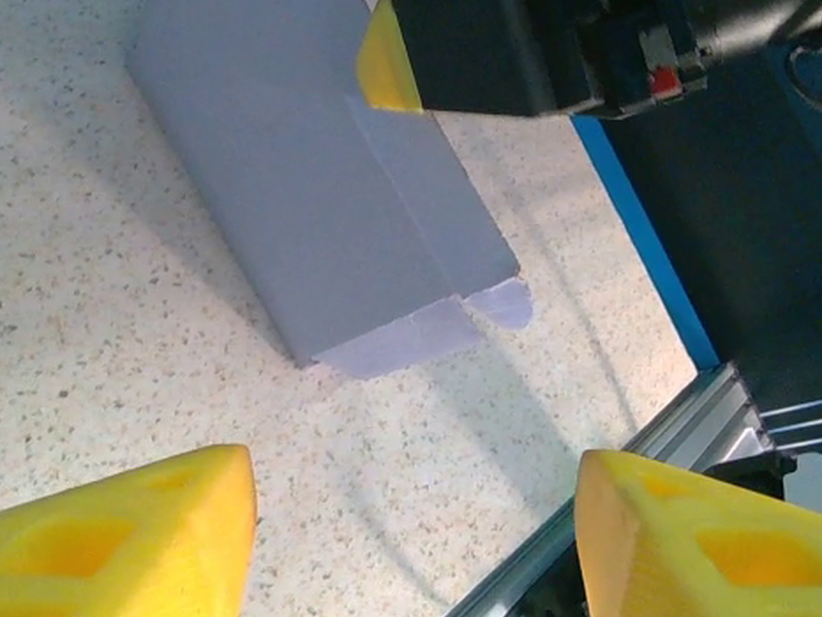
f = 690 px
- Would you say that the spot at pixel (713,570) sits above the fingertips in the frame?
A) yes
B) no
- B)
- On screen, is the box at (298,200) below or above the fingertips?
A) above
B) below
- A)
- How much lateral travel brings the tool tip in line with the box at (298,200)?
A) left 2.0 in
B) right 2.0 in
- A)
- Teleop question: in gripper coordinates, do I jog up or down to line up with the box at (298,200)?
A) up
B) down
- B)
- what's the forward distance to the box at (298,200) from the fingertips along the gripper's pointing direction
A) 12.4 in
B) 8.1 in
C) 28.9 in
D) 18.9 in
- B)
